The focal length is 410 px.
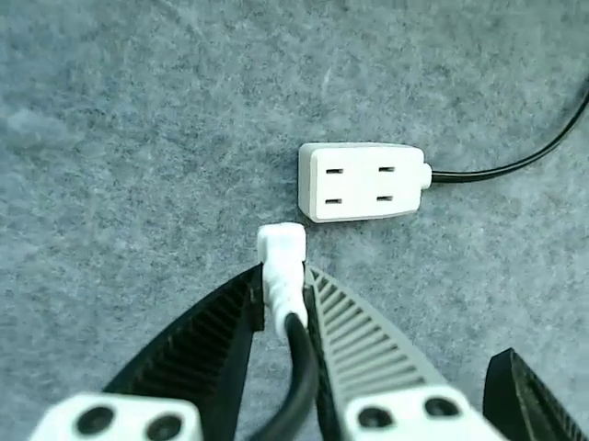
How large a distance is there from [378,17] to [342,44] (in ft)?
0.07

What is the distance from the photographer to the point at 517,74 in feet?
0.69

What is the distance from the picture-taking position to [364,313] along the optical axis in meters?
0.11

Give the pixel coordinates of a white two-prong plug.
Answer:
[281, 262]

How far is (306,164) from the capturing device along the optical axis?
17.4cm

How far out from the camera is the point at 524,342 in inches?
9.37

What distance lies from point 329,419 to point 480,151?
0.566ft

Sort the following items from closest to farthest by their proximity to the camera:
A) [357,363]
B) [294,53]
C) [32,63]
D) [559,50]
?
1. [357,363]
2. [32,63]
3. [294,53]
4. [559,50]

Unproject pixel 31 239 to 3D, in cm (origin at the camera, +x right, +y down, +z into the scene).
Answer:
(-10.0, 0.7, 15.9)

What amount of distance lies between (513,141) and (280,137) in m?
0.12

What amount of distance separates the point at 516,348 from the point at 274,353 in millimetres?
142

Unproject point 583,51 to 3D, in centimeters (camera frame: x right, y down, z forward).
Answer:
(15.3, -9.0, 21.9)

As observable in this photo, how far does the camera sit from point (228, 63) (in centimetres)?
16.9

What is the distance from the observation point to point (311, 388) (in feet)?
0.28

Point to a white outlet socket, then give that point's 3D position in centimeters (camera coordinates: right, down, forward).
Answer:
(363, 180), at (2.9, -1.7, 17.3)

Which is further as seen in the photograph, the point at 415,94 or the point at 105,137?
the point at 415,94

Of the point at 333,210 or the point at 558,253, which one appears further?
the point at 558,253

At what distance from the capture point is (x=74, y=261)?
16.5 centimetres

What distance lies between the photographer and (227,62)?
0.555 feet
